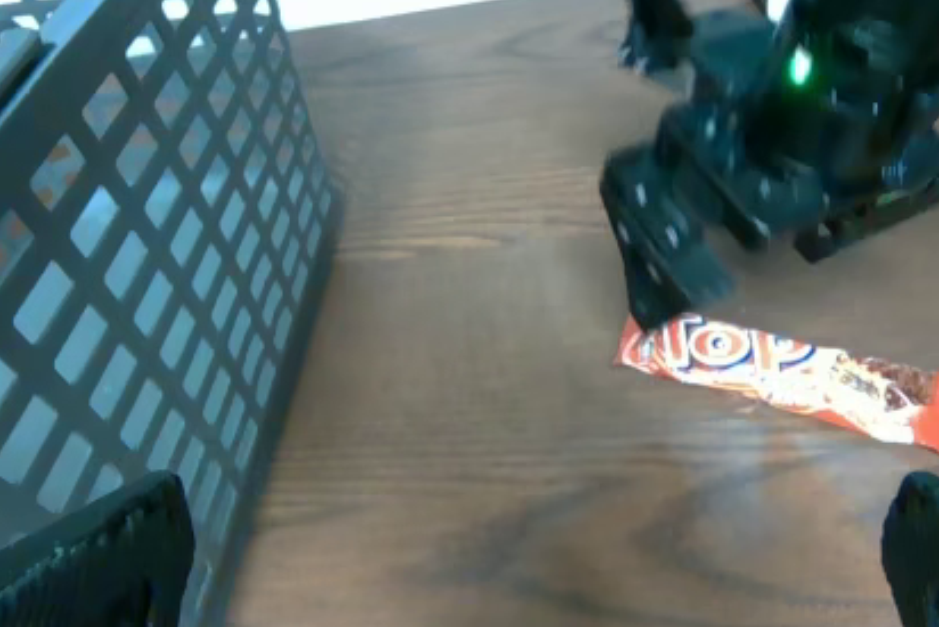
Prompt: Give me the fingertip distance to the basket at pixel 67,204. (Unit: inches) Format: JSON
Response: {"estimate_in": 8}

